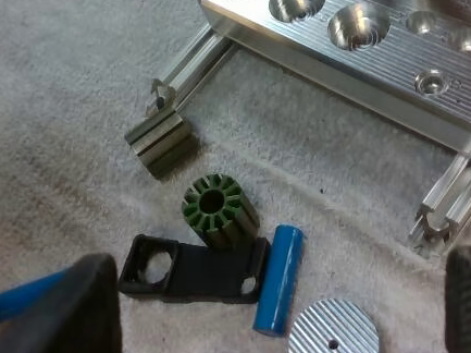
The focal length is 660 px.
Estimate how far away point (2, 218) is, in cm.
50.3
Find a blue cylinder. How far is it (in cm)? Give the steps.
Pixel: (286, 250)
Endpoints: (267, 335), (291, 226)
Apparent span = sqrt((291 - 267)**2 + (335 - 226)**2) = 112 px
Physical span ~ 6.6 cm
Distance from the camera = focal length * physical span / apparent span = 660 * 6.6 / 112 = 38.9 cm
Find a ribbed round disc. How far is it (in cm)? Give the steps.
Pixel: (332, 329)
Endpoints: (292, 329), (375, 329)
Apparent span = 375 - 292 = 83 px
Physical span ~ 4.5 cm
Distance from the camera = focal length * physical span / apparent span = 660 * 4.5 / 83 = 35.8 cm
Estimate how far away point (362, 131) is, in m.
0.454
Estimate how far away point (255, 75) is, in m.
0.508
